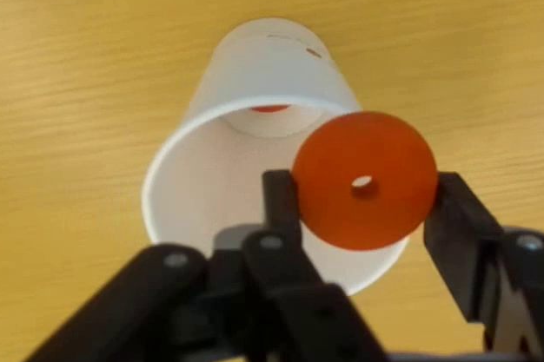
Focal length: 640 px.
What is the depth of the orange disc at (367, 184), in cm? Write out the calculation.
Physical size ≈ 3.6 cm
Opposite edges: (353, 113), (380, 248)
Size in pixels = √((380 - 353)² + (248 - 113)²) = 138 px
Distance = focal length × physical size / size in pixels = 640 × 3.6 / 138 = 16.7 cm
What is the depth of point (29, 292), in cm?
37.2
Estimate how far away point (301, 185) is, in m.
0.16
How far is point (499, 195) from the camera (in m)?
0.34
